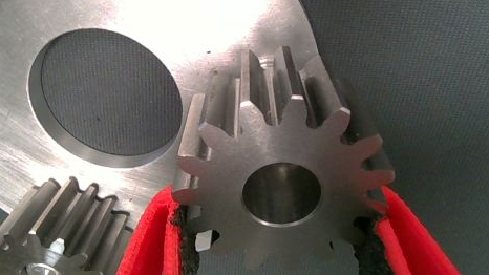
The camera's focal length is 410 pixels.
I'm curious how wide the planetary gear @ (278,175) is. A rough figure will do.
Answer: About 4 cm.
How far off is the planetary gear @ (278,175) from whoever took this picture? A rough figure will do.
Answer: About 9 cm.
